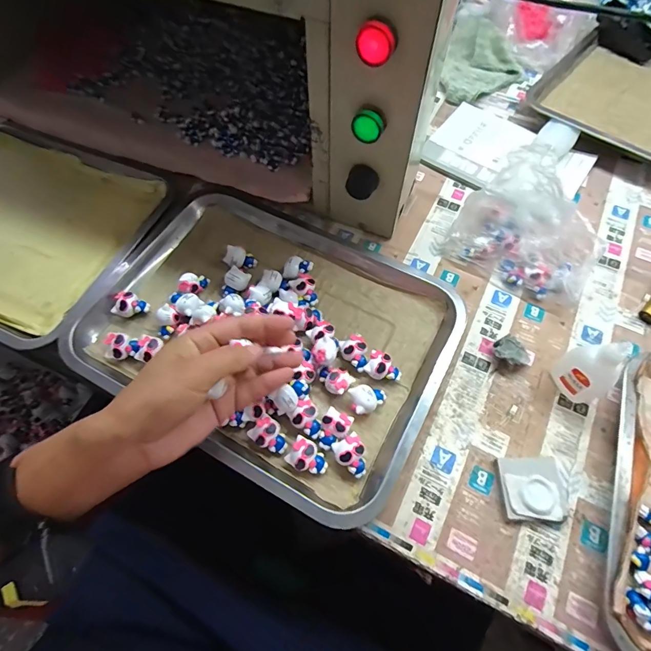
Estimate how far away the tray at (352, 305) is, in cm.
42.3
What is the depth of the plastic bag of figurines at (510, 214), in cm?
42.4
